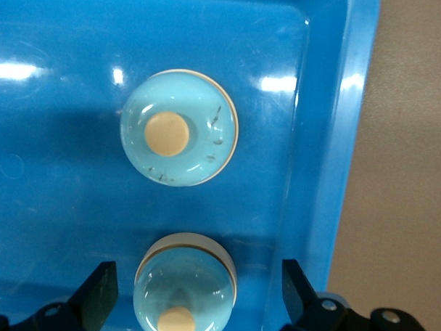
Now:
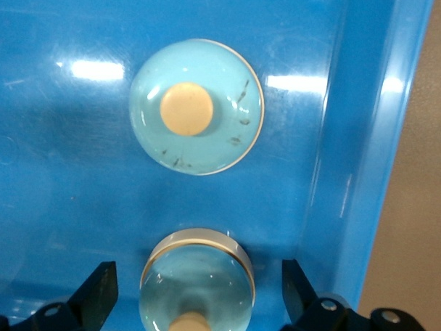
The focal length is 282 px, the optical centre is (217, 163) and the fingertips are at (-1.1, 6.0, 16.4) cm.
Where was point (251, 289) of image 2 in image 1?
[232, 285]
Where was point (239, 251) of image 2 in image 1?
[220, 250]
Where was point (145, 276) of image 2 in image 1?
[138, 276]
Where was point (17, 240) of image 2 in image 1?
[26, 246]
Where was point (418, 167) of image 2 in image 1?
[373, 161]
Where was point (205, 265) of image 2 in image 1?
[190, 265]
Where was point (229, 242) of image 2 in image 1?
[211, 244]
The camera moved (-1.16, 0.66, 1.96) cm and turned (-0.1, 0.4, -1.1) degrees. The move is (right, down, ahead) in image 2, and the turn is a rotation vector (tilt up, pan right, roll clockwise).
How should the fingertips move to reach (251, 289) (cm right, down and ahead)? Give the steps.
Match in image 1: (232, 285)
Lens distortion: small
Without the rotation = (232, 285) rotated by (0.1, -0.4, 1.1) degrees = (228, 285)
Parallax in x = 228 - 251 = -23 px
Pixels from centre = 228 - 217 = 11 px
Depth = (focal length × move right - pixels from centre × move ahead) / parallax = (282 × (-1.16) - 11 × 1.96) / (-23) = (-327.12 - 21.56) / (-23) = -348.68 / (-23) = 15.2 cm
Right of the camera = (x - centre x) × depth / focal length = (251 - 217) × 15.2 / 282 = 1.8 cm
Down from the camera = (y - centre y) × depth / focal length = (289 - 163) × 15.2 / 282 = 6.8 cm
Offset = (right, down, depth) - fingertips = (1.8, 6.8, 15.2) - (-1.1, 6.0, 16.4) = (2.9, 0.8, -1.2) cm
Between the fingers? maybe
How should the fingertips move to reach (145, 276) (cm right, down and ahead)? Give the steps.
Match in image 1: (138, 276)
Lens distortion: small
Without the rotation = (138, 276) rotated by (0.1, -0.4, 1.1) degrees = (134, 274)
Parallax in x = 134 - 145 = -11 px
Pixels from centre = 134 - 217 = -83 px
Depth = (focal length × move right - pixels from centre × move ahead) / parallax = (282 × (-1.16) - (-83) × 1.96) / (-11) = (-327.12 - (-162.68)) / (-11) = -164.44 / (-11) = 14.9 cm
Right of the camera ≈ -3.9 cm
Down from the camera ≈ 6.1 cm
Offset = (right, down, depth) - fingertips = (-3.9, 6.1, 14.9) - (-1.1, 6.0, 16.4) = (-2.8, 0.1, -1.5) cm
Between the fingers? maybe
